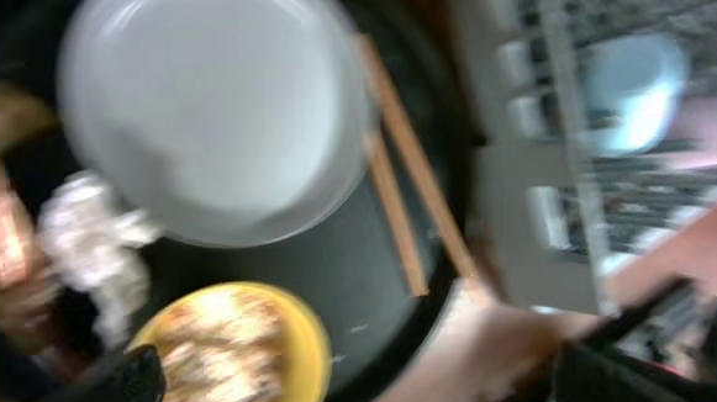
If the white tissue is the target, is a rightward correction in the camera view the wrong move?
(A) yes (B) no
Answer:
A
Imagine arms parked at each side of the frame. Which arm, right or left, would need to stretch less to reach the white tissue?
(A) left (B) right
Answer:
A
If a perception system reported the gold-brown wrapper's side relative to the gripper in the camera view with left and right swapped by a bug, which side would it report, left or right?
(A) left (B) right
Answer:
B
